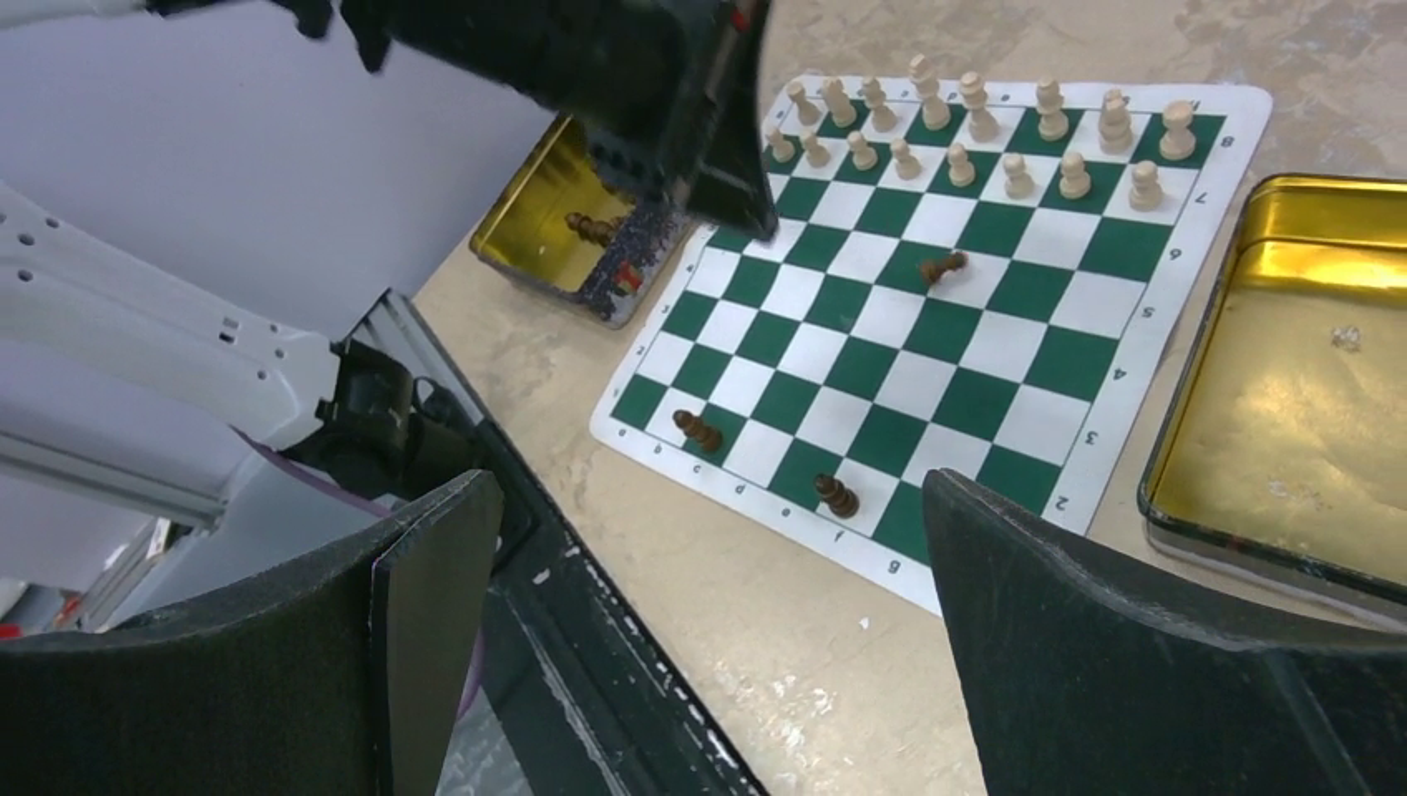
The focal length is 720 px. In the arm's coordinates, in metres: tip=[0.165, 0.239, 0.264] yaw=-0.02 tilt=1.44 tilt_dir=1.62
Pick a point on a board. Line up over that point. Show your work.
Board: at (866, 377)
Spot straight below the gripper: (981, 674)
Gap right in the picture: about -0.036 m
Gap up in the picture: about 0.175 m
Picture right, in the arm's axes = (cos(yaw), sin(yaw)) = (cos(-0.02), sin(-0.02)) = (1.000, -0.020)
Picture up, in the arm's axes = (-sin(yaw), cos(yaw)) = (0.020, 1.000)
Move = gap right * picture right + gap up * picture up = -0.036 * (1.000, -0.020) + 0.175 * (0.020, 1.000) = (-0.033, 0.176) m
New position = tip + move = (0.165, 0.239) + (-0.033, 0.176) = (0.132, 0.415) m
Length of the move = sqrt((-0.033)^2 + 0.176^2) = 0.179 m
Lined up already (within 0.02 m)? 0.179 >= 0.02, so no
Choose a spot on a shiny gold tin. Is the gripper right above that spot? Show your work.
Shiny gold tin: at (1273, 490)
Spot straight below the gripper: (981, 674)
Gap right in the picture: about 0.137 m
Gap up in the picture: about 0.063 m
Picture right, in the arm's axes = (cos(yaw), sin(yaw)) = (cos(-0.02), sin(-0.02)) = (1.000, -0.020)
Picture up, in the arm's axes = (-sin(yaw), cos(yaw)) = (0.020, 1.000)
Move = gap right * picture right + gap up * picture up = 0.137 * (1.000, -0.020) + 0.063 * (0.020, 1.000) = (0.138, 0.060) m
New position = tip + move = (0.165, 0.239) + (0.138, 0.060) = (0.303, 0.299) m
Length of the move = sqrt(0.138^2 + 0.060^2) = 0.150 m
Lined up (within 0.02 m)? 0.150 >= 0.02, so no
